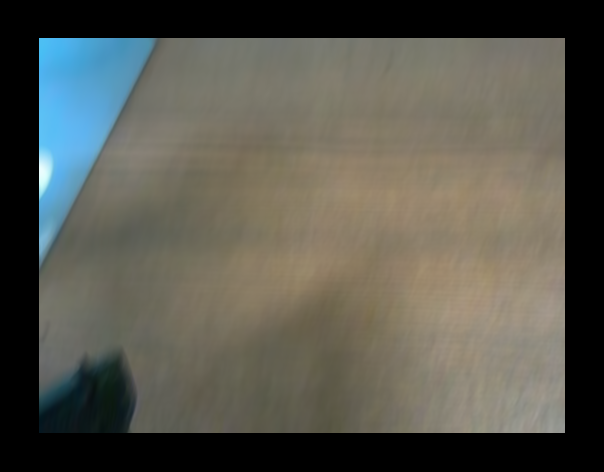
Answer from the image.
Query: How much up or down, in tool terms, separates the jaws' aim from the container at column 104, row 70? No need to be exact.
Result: 3 centimeters up
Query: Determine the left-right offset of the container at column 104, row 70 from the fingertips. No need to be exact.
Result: 15 centimeters left
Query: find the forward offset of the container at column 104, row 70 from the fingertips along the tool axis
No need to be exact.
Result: around 21 centimeters
